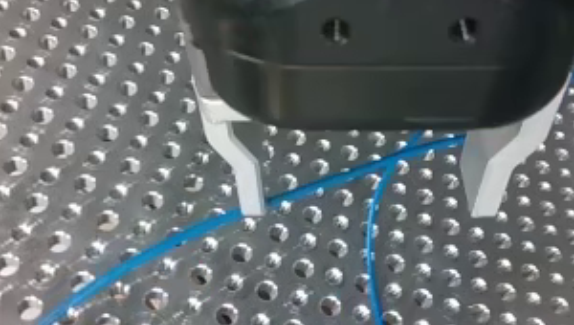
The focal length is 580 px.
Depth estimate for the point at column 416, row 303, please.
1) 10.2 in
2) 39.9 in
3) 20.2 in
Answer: 1)
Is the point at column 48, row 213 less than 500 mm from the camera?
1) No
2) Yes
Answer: 2)
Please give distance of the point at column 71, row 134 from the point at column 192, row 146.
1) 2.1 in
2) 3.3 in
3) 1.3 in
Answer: 1)
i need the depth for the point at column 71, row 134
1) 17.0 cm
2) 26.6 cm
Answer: 2)
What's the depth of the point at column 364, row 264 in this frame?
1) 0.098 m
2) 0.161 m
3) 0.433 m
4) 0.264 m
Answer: 4)
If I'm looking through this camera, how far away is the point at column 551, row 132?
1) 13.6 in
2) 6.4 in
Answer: 1)
